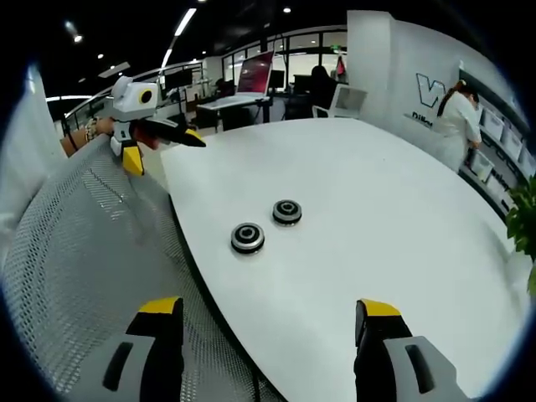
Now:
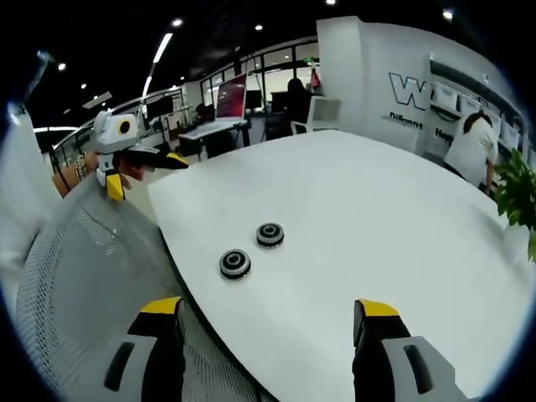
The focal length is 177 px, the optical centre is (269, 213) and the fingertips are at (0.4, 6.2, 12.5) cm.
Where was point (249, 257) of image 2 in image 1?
[263, 232]
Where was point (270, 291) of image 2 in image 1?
[281, 272]
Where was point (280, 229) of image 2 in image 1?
[299, 207]
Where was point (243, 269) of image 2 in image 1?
[256, 244]
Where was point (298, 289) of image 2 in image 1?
[310, 273]
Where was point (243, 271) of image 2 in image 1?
[255, 247]
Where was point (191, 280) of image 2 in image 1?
[198, 254]
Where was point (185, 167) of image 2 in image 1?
[203, 146]
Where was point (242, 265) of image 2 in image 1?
[255, 239]
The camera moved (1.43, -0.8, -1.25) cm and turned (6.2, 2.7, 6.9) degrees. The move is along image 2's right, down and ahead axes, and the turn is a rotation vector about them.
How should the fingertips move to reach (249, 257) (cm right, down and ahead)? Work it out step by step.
In image 1: (263, 232)
Lens distortion: small
With the camera's turn undone = (263, 232) rotated by (-6.2, -2.7, -6.9) degrees = (258, 253)
Disparity in x = 258 - 249 = 9 px, too small to triangulate
Depth by eye ≈ 23.4 cm
Right of the camera ≈ -2.8 cm
Down from the camera ≈ 6.0 cm
From the fingertips = (right, down, depth) - fingertips = (-2.8, 6.0, 23.4) - (0.4, 6.2, 12.5) = (-3.2, -0.2, 10.9) cm
Would the fingertips close on that exact spot? no
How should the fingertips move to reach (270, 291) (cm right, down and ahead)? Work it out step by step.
In image 1: (281, 272)
Lens distortion: too large to triangulate
Depth by eye ≈ 20.9 cm
Right of the camera ≈ 0.0 cm
Down from the camera ≈ 9.9 cm
From the fingertips = (right, down, depth) - fingertips = (0.0, 9.9, 20.9) - (0.4, 6.2, 12.5) = (-0.4, 3.7, 8.4) cm
Would the fingertips close on that exact spot? no
